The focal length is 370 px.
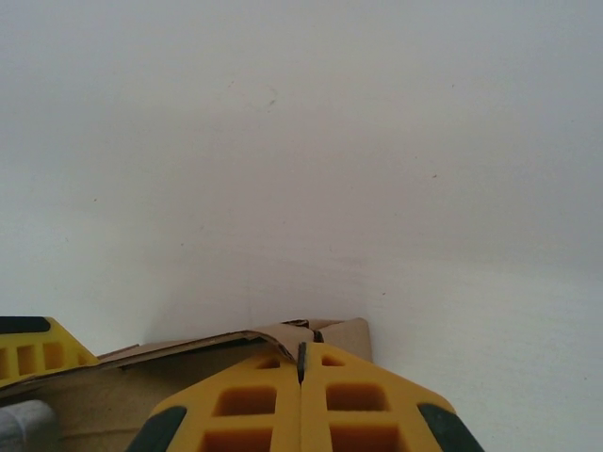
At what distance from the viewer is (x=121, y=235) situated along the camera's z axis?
0.264 metres

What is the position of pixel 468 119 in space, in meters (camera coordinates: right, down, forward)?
(0.095, -0.061, 0.210)

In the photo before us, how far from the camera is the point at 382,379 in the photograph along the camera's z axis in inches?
2.89

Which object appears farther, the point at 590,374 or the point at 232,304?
the point at 232,304

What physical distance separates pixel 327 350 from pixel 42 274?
28.0 centimetres

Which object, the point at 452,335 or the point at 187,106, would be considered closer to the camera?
the point at 452,335

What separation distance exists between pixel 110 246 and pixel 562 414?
286mm

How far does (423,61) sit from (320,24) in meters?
0.077

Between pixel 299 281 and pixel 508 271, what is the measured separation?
0.370 feet

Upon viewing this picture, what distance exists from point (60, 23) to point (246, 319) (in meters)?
0.327

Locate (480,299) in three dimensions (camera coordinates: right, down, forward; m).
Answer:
(0.092, 0.039, 0.189)

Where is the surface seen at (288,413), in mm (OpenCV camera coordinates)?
(-3, 32, 63)

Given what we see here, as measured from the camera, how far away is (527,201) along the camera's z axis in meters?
0.192

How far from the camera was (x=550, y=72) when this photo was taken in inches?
7.95

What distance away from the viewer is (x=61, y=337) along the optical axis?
14.9 cm

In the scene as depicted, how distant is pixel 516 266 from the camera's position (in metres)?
0.187

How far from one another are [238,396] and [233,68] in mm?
247

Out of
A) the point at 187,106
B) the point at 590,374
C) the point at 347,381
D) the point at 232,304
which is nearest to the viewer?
the point at 347,381

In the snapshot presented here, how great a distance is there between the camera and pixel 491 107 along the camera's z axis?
207mm

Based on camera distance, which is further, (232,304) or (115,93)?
(115,93)

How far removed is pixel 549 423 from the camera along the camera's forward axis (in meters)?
0.170

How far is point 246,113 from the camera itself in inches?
10.01

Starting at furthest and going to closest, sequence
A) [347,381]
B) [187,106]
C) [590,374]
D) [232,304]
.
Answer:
[187,106] > [232,304] > [590,374] > [347,381]
